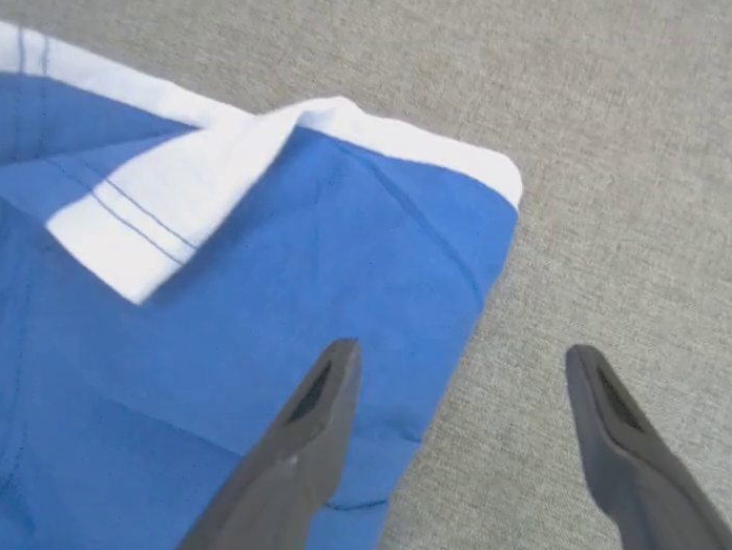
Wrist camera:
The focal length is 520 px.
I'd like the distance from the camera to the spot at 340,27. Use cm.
19.1 centimeters
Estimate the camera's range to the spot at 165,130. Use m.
0.173 meters
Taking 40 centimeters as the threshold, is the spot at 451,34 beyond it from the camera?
No
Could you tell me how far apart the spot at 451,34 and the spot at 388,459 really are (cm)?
14.4 centimeters
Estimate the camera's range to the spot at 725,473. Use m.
0.138 meters
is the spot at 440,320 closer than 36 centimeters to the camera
Yes
